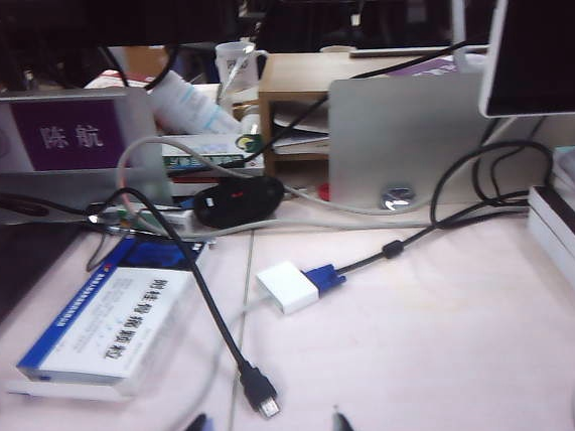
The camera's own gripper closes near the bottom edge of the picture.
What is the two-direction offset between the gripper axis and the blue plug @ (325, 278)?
The sideways and vertical offset from the gripper's axis to the blue plug @ (325, 278) is 1.6 centimeters to the right and 17.4 centimeters down.
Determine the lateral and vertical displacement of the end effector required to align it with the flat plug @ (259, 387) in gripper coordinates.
To line the gripper up with the flat plug @ (259, 387) in its own frame, it should move 3.6 centimeters to the left and 18.7 centimeters down.
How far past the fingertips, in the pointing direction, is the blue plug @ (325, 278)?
32.0 centimeters from the fingertips.
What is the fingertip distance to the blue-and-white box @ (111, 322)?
Around 35.2 centimeters to the blue-and-white box @ (111, 322).
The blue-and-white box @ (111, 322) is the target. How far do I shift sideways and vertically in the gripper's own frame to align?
Shift 17.2 centimeters to the left and 17.7 centimeters down.
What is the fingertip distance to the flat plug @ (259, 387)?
26.8 centimeters.
